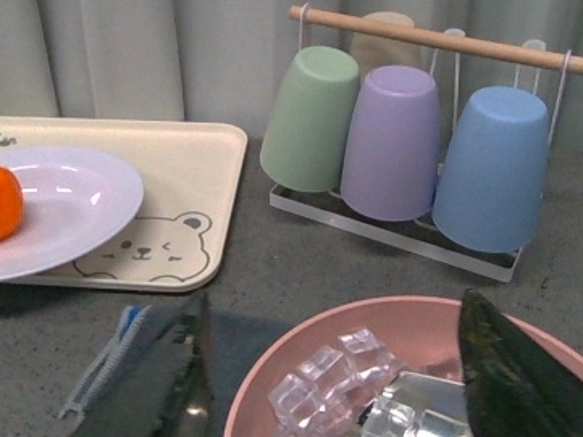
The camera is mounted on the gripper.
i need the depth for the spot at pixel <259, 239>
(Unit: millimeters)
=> 580 millimeters.
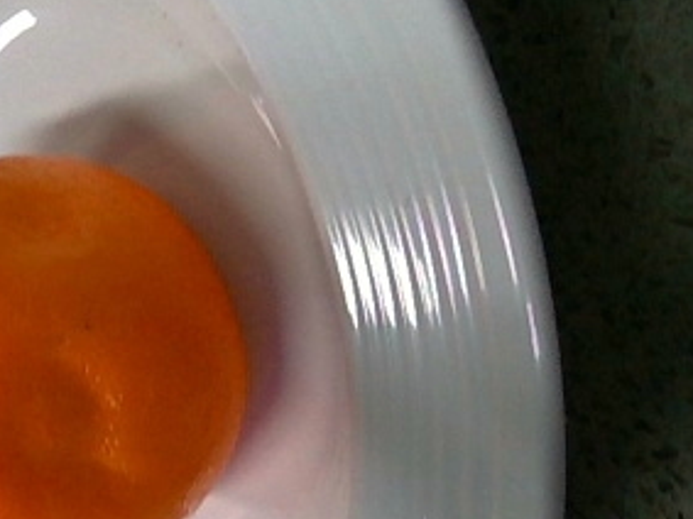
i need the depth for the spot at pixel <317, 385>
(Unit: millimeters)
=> 157 millimeters.
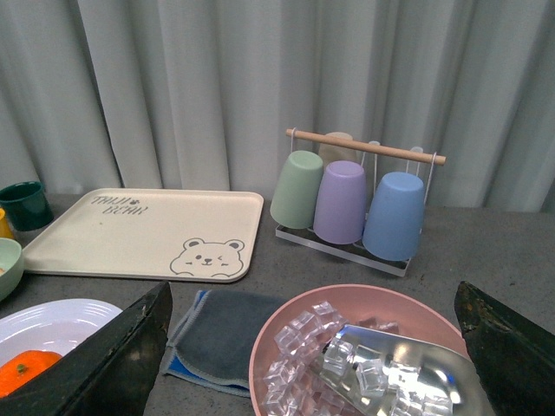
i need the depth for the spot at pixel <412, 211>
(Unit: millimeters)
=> 444 millimeters.
